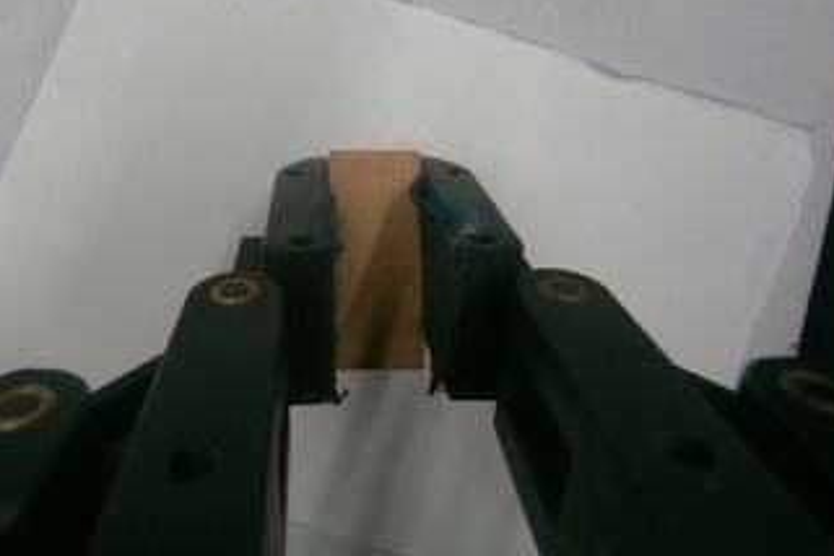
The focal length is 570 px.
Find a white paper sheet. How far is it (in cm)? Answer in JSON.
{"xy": [235, 68], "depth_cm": 11.7}
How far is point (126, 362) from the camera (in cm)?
11.1
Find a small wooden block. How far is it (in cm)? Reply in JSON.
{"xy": [372, 175], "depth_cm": 10.1}
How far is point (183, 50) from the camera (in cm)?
11.7
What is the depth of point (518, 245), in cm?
8.0
